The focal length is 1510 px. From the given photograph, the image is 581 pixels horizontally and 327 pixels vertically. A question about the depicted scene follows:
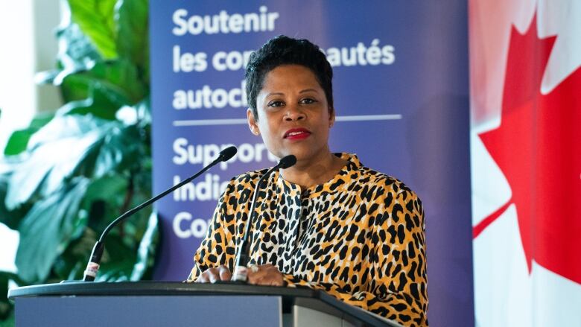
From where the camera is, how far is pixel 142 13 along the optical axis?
925cm

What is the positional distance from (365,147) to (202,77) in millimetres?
938

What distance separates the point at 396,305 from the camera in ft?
12.4

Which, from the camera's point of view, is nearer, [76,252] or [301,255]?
[301,255]

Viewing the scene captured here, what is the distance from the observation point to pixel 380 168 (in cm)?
693

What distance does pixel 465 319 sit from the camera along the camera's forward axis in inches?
261

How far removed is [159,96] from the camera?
24.3 feet

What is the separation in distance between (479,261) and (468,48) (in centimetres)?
102

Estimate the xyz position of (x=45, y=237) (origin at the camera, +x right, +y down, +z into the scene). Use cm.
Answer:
(-136, 41, 840)

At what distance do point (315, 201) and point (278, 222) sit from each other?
0.16 m

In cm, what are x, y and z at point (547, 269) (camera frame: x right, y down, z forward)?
(87, 36, 512)

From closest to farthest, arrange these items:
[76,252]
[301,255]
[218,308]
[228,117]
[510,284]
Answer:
[218,308] → [301,255] → [510,284] → [228,117] → [76,252]

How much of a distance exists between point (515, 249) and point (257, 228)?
1485 mm

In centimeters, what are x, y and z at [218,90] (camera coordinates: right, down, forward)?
(-35, -35, 730)

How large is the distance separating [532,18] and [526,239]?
826 mm

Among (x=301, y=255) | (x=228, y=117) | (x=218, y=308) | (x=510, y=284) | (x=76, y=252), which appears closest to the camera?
(x=218, y=308)

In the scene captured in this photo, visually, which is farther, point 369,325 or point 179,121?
point 179,121

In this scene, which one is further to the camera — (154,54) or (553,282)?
(154,54)

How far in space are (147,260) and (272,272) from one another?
407 centimetres

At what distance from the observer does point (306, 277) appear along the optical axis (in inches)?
167

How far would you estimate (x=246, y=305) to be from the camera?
2.99m

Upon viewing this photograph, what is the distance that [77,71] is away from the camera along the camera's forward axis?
9450mm

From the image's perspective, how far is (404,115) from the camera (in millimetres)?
6854
